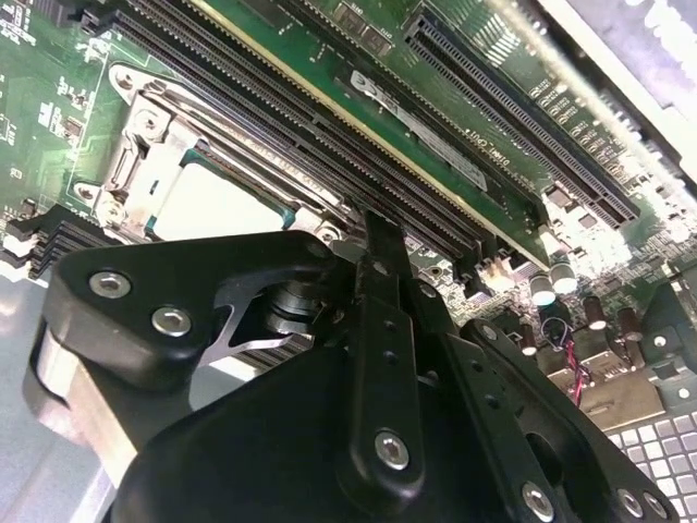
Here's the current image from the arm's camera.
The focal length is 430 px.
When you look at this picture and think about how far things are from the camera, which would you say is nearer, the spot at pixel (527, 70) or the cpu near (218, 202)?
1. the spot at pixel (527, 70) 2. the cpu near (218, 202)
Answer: 1
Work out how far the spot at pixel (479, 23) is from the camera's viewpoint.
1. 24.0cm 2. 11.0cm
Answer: 2
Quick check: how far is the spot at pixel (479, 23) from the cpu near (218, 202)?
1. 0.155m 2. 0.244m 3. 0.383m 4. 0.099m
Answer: 4
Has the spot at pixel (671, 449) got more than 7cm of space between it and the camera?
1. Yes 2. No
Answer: 1
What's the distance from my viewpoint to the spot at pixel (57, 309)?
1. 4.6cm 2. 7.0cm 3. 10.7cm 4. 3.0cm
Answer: 2
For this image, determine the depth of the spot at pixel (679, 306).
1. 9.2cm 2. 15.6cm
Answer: 2
